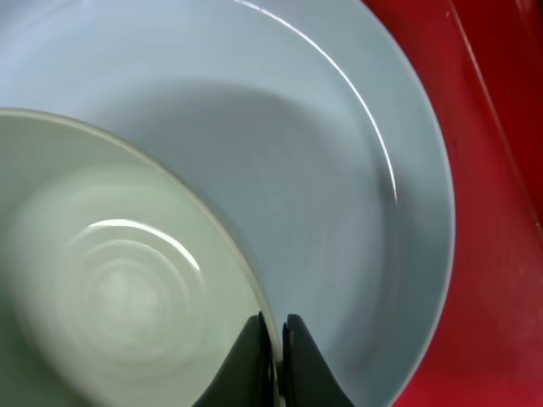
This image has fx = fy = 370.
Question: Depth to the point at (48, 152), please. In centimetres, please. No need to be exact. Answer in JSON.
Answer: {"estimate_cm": 10}

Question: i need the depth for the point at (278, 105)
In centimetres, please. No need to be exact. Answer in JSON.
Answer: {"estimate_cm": 12}

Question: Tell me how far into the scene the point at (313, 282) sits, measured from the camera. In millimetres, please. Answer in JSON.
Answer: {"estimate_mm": 127}

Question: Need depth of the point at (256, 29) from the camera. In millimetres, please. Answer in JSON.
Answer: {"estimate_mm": 116}

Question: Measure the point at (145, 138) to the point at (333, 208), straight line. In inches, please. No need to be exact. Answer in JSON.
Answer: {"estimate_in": 3}

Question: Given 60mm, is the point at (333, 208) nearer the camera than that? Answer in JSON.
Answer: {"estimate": false}

